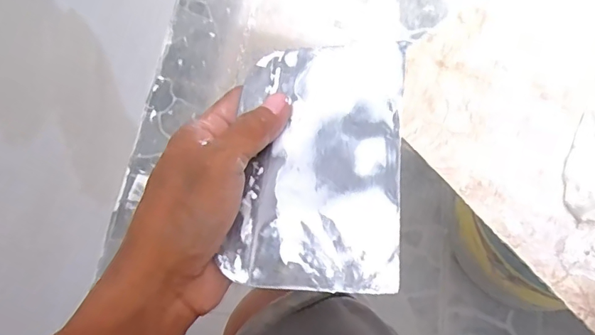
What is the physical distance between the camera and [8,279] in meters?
0.496

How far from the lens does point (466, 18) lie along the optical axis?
0.506 m

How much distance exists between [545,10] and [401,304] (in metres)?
0.445

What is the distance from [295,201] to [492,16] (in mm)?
385

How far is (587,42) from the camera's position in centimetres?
48.9

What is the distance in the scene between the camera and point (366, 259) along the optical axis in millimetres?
220

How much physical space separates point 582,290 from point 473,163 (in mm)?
147

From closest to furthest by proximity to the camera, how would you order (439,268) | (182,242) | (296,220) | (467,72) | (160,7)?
(182,242), (296,220), (467,72), (439,268), (160,7)

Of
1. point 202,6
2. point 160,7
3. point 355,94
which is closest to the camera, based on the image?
point 355,94

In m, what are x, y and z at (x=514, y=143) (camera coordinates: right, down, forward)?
(0.216, -0.024, 0.460)

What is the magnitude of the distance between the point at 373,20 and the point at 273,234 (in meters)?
0.768

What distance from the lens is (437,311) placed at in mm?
700

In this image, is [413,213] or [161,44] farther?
[161,44]

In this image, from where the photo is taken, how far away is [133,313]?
21.7 centimetres

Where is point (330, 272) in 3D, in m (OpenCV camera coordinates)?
(0.016, 0.049, 0.223)

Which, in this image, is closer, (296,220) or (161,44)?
(296,220)

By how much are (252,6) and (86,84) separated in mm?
404

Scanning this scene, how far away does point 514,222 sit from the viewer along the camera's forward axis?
0.438m

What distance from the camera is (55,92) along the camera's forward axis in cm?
57.0

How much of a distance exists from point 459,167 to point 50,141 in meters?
0.454

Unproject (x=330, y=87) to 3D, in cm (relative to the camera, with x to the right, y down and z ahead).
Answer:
(1.9, -4.6, 27.0)

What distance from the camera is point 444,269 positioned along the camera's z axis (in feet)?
2.365

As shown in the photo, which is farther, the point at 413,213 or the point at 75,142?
the point at 413,213
